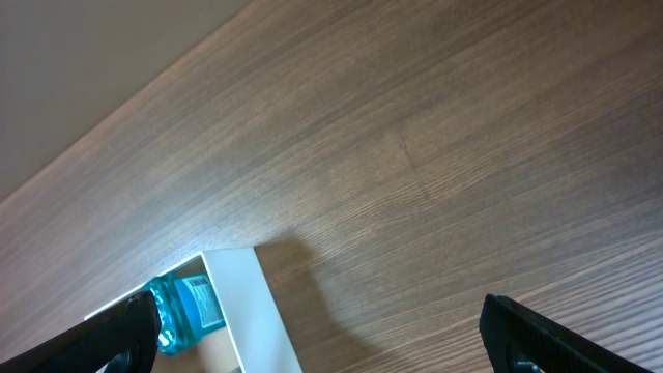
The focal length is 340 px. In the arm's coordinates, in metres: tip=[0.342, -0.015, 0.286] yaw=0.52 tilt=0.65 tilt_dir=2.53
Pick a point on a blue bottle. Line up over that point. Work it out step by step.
Blue bottle: at (188, 304)
Spot straight below the gripper: (412, 254)
Error right in the picture ~ -0.218 m
Error up in the picture ~ -0.050 m
Picture right, in the arm's axes = (cos(yaw), sin(yaw)) = (cos(0.52), sin(0.52)) = (0.868, 0.497)
Picture up, in the arm's axes = (-sin(yaw), cos(yaw)) = (-0.497, 0.868)
Move = error right * picture right + error up * picture up = -0.218 * (0.868, 0.497) + (-0.050) * (-0.497, 0.868) = (-0.164, -0.152) m
Goal = tip + move = (0.342, -0.015) + (-0.164, -0.152) = (0.178, -0.167) m
Length of the move = sqrt((-0.164)**2 + (-0.152)**2) = 0.224 m
Already lined up (within 0.02 m)? 0.224 >= 0.02, so no
